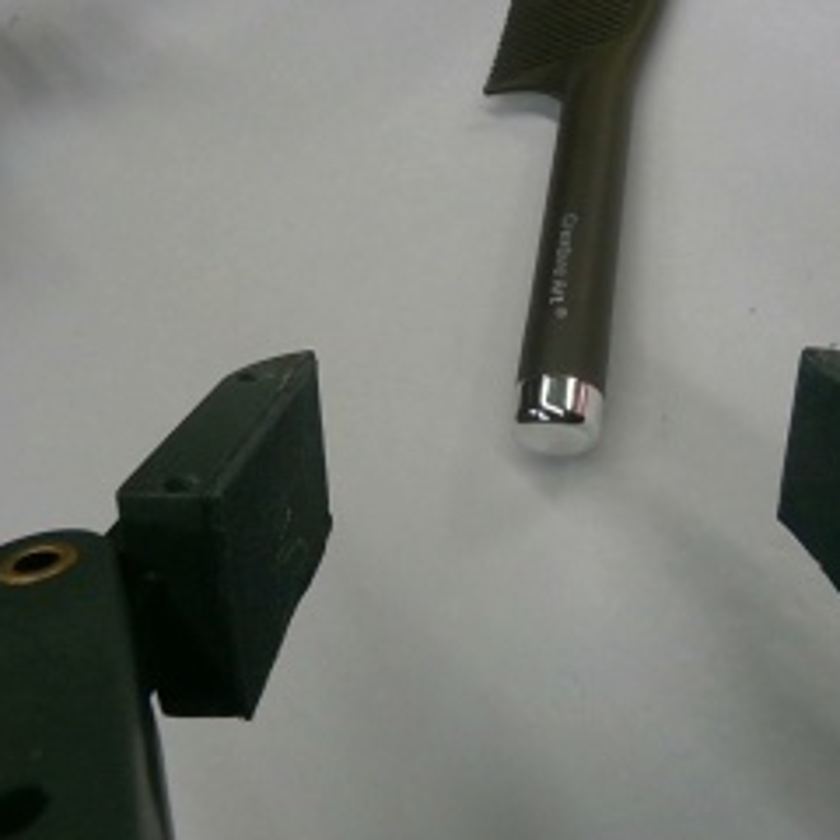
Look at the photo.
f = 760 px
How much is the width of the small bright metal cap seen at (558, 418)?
17 millimetres.

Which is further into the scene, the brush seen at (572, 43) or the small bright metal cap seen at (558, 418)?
The brush.

